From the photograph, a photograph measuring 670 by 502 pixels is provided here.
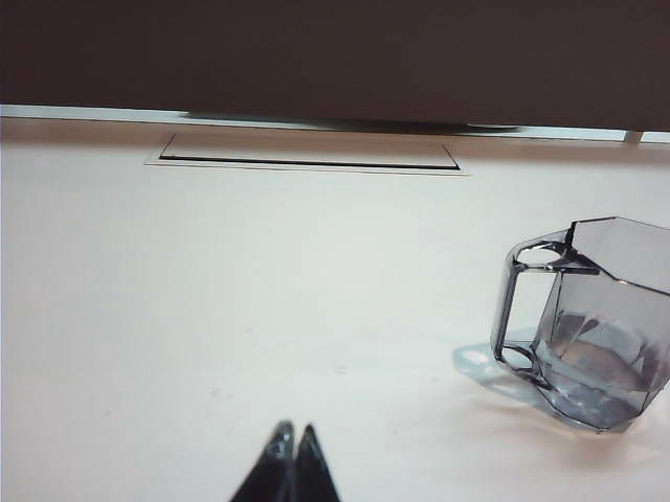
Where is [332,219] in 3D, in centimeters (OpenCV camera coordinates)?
(-1.2, -3.4, 47.9)

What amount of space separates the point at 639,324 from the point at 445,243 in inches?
9.04

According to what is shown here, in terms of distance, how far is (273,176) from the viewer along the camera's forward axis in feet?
1.84

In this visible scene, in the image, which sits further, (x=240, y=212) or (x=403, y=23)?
(x=403, y=23)

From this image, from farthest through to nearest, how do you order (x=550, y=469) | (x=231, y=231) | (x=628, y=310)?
(x=231, y=231), (x=550, y=469), (x=628, y=310)

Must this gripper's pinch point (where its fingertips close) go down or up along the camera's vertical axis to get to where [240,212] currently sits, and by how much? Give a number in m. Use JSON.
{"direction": "up", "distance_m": 0.078}

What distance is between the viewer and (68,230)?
430mm

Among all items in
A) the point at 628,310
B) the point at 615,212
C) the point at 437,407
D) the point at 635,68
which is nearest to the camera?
the point at 628,310

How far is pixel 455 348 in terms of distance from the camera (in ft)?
1.08

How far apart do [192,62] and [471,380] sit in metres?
0.54

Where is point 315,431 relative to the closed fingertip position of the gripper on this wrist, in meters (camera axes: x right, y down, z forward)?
(-0.007, 0.062, 0.170)

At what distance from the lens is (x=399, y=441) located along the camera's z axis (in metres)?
0.26

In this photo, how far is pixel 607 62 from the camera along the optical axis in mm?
663

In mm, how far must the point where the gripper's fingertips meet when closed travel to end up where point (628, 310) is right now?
198

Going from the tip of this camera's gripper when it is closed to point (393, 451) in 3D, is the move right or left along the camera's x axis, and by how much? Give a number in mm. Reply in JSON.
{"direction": "right", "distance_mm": 36}

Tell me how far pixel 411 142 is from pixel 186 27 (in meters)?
0.33

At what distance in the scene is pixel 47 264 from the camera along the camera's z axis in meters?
0.39

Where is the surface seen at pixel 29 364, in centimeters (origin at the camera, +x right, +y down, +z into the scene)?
(-19.4, 7.0, 29.5)

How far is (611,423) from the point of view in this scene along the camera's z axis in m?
0.27

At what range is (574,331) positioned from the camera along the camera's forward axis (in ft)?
0.83

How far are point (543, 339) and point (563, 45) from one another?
525 millimetres

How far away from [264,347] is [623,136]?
27.94 inches

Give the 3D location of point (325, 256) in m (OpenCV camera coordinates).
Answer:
(-0.017, 0.004, 0.419)

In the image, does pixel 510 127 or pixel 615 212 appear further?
pixel 510 127

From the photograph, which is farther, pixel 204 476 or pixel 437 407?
pixel 437 407

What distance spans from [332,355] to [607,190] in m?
0.45

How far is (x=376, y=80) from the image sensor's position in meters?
0.66
